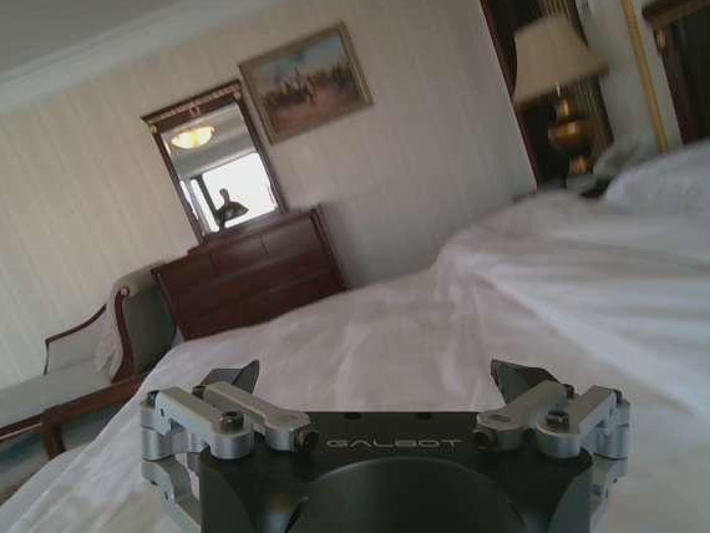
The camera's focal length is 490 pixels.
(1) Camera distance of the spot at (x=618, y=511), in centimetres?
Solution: Roughly 45.8 centimetres.
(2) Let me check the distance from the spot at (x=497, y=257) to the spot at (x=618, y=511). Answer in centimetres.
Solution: Around 76.7 centimetres, point to point.
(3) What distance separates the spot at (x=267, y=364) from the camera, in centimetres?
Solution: That's 120.7 centimetres.
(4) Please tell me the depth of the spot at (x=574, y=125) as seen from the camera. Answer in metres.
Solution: Looks like 2.193 metres.
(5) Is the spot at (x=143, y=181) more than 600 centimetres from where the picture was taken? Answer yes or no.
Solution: no
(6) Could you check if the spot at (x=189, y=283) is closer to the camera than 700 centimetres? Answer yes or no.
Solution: yes
